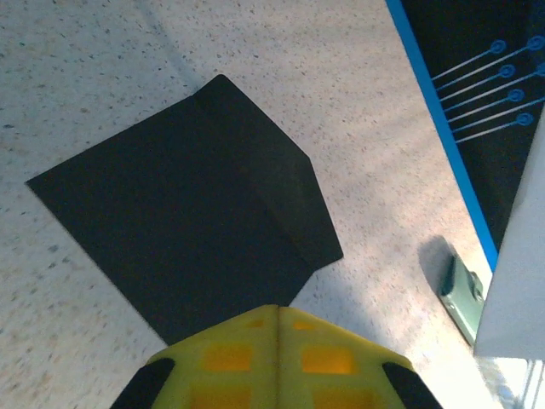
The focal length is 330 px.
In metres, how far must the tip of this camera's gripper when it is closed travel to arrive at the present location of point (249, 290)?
0.156

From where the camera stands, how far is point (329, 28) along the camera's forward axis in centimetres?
37.9

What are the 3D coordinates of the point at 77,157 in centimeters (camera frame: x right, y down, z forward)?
(-11.5, -2.8, 19.4)

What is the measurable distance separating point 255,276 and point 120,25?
0.202 m

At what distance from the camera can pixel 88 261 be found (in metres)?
0.187

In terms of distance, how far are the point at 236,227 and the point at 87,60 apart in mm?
147

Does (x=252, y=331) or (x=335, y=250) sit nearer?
(x=252, y=331)

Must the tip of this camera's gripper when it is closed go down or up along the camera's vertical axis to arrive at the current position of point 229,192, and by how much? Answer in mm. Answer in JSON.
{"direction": "up", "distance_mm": 43}

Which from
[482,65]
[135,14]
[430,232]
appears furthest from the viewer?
[482,65]

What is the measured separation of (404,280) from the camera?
0.368 meters

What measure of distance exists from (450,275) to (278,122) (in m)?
0.297

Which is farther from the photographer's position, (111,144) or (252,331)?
(111,144)

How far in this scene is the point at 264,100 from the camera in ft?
0.965

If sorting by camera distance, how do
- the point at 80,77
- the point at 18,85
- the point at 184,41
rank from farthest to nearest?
the point at 184,41
the point at 80,77
the point at 18,85

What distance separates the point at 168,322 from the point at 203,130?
0.136 meters

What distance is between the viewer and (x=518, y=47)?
453 mm

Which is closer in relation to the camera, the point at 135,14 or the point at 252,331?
the point at 252,331

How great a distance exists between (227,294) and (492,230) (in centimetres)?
51.6

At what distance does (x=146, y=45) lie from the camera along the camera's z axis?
0.772ft

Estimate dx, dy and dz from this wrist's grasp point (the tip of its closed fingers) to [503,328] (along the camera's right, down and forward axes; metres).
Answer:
(0.079, 0.009, 0.021)

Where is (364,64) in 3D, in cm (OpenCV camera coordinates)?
(11.5, -17.3, 41.0)

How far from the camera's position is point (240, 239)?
249 millimetres

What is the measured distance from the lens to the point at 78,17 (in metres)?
0.211

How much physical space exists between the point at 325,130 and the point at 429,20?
33.8 centimetres

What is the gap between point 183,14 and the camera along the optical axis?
260 mm

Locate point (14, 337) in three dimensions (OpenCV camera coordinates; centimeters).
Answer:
(-12.7, 6.6, 16.1)

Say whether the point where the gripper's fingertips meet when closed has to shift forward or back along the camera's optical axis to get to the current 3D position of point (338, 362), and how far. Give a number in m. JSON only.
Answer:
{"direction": "back", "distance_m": 0.020}
